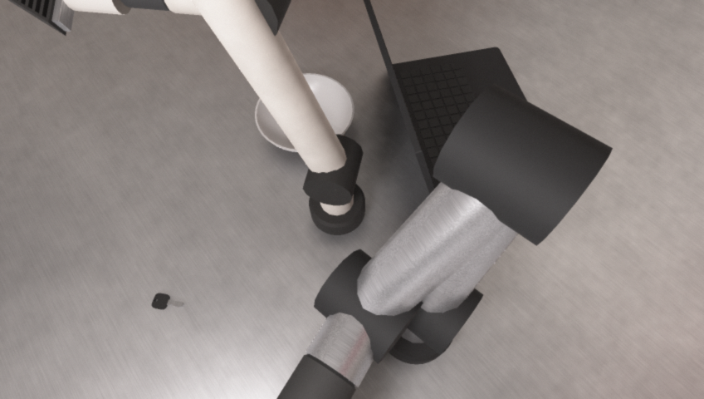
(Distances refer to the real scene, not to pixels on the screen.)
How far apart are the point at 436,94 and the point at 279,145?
0.283 metres

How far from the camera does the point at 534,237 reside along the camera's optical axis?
25.7 centimetres

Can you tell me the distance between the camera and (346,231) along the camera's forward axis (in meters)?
0.596

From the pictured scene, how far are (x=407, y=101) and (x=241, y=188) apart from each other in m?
0.312

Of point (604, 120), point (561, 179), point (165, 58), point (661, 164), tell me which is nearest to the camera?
point (561, 179)

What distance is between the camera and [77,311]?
0.561 metres

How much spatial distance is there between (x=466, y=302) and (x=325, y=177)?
20.7 centimetres

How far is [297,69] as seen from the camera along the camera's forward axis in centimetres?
38.6

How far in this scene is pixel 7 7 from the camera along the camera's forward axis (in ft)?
2.822

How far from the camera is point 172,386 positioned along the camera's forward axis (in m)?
0.515

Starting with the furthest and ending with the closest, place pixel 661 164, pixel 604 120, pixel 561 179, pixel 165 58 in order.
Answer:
pixel 165 58 > pixel 604 120 > pixel 661 164 > pixel 561 179

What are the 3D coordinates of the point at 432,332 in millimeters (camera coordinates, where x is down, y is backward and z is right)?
(126, -391, 77)

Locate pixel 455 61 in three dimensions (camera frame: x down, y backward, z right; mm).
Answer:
(-249, -749, 187)

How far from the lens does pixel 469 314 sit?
1.257 ft

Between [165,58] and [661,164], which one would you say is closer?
[661,164]

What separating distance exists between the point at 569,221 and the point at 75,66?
2.958 ft

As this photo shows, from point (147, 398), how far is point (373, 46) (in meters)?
0.670

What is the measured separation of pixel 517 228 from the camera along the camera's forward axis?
264 mm

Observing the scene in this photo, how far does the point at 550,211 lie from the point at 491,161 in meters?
0.044

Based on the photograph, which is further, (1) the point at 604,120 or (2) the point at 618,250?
(1) the point at 604,120

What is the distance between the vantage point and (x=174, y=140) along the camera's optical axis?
0.693 m

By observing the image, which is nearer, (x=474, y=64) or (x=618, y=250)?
(x=618, y=250)

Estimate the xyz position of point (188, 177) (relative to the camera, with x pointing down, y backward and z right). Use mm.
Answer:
(-35, -658, -261)
